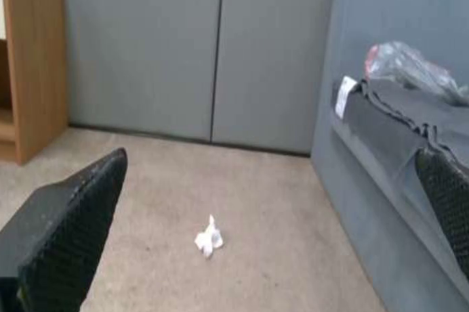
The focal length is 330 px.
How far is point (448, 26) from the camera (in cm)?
113.1
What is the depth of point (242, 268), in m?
0.760
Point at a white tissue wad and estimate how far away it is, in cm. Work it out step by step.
Pixel: (209, 237)
Edge pixels: (197, 246), (217, 229)
Size in pixels = sqrt((217 - 197)^2 + (246 - 229)^2) = 26 px
True size ≈ 6.3 cm
Depth = focal length * true size / size in pixels = 330 * 6.3 / 26 = 80.0 cm
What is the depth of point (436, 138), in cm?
57.3
